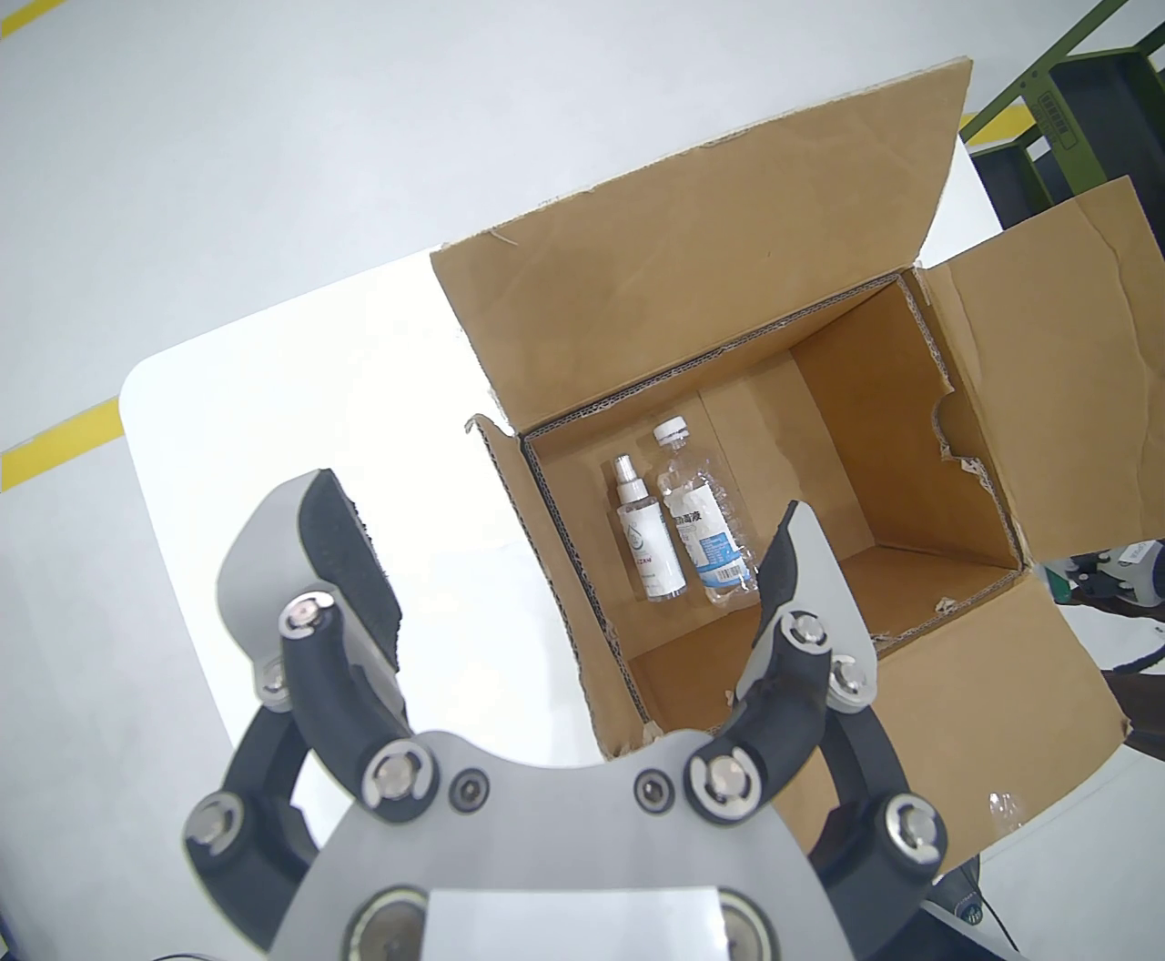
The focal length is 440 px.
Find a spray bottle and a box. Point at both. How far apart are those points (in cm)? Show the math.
Spray bottle: at (647, 545), depth ≈ 40.1 cm
Box: at (729, 300), depth ≈ 25.9 cm
Offset across the image ≈ 16.8 cm
Depth offset = 40.1 - 25.9 = 14.2 cm
Total distance = sqrt(offset across the image^2 + depth offset^2) = sqrt(16.8^2 + 14.2^2) = 22.0 cm
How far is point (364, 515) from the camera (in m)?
0.434
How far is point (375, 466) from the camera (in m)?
0.435
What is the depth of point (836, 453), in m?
0.443
